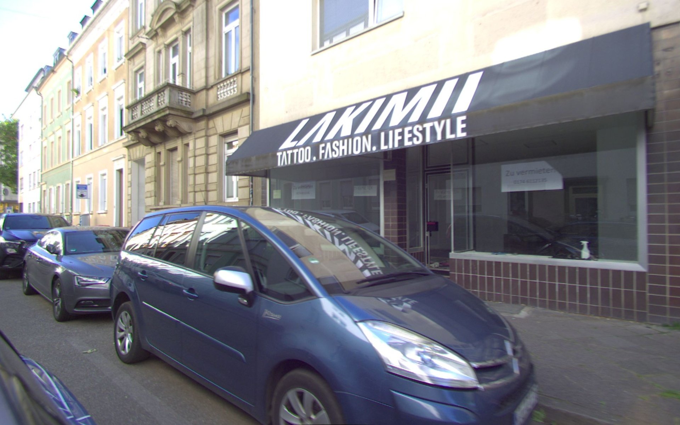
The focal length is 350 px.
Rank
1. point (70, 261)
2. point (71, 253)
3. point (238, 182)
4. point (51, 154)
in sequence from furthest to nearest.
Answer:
point (51, 154), point (238, 182), point (71, 253), point (70, 261)

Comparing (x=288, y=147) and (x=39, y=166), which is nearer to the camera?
(x=288, y=147)

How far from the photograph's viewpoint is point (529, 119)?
425 centimetres

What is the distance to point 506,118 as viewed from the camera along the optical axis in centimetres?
438

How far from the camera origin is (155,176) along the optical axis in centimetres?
1373

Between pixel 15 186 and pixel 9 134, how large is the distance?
5.77 metres

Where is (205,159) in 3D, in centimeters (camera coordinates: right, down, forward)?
(-413, -161, 1133)

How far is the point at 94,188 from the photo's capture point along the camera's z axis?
63.5 feet

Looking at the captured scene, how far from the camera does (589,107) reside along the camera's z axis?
3.85 meters

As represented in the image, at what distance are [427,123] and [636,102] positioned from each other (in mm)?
2316

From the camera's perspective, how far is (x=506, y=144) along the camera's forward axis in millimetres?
8786

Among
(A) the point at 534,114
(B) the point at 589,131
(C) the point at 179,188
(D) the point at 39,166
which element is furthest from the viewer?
(D) the point at 39,166

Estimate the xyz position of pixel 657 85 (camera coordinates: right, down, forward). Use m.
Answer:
(3.17, -1.20, 3.47)

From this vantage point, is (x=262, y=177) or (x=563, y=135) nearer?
(x=563, y=135)

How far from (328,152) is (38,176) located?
34.9m

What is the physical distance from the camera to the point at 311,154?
662cm

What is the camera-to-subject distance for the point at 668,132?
4306 millimetres

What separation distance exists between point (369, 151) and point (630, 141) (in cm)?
551

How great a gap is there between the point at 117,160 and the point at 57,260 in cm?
1348

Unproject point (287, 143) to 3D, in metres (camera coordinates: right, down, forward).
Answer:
(-0.97, -1.34, 7.23)

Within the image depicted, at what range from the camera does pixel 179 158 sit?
40.4ft

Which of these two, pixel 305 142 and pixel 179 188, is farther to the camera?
pixel 179 188

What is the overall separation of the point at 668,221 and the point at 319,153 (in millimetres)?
4957
